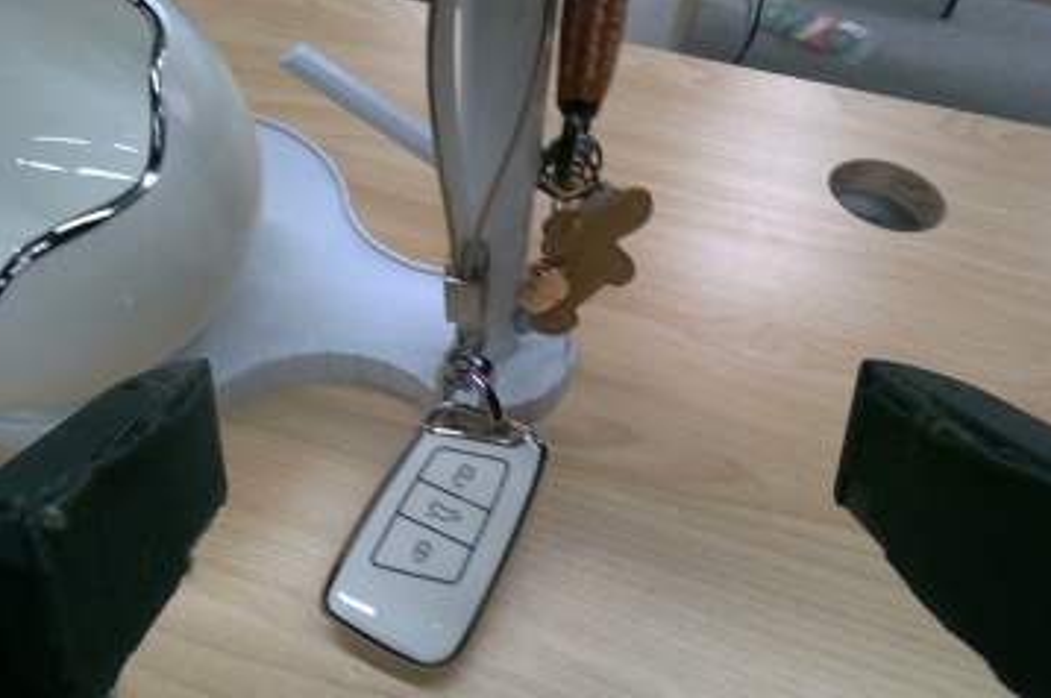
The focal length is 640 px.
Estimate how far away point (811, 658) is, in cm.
16.9
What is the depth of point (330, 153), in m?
0.295
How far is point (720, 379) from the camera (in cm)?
22.3
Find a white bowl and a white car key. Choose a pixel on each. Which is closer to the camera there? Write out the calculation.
White bowl: at (57, 148), depth: about 21.1 cm
White car key: at (415, 573), depth: about 16.0 cm
Comparison: 16.0 < 21.1
Closer to the camera: white car key
